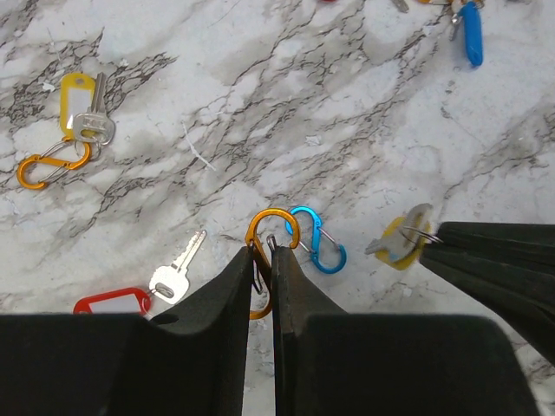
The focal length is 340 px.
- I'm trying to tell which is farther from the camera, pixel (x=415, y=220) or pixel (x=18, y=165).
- Pixel (x=18, y=165).
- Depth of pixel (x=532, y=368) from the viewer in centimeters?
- 22.6 centimetres.
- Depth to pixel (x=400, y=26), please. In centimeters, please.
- 25.3 centimetres.
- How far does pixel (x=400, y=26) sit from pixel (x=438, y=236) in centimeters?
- 21.0 centimetres.
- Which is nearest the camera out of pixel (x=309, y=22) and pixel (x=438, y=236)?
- Pixel (x=438, y=236).
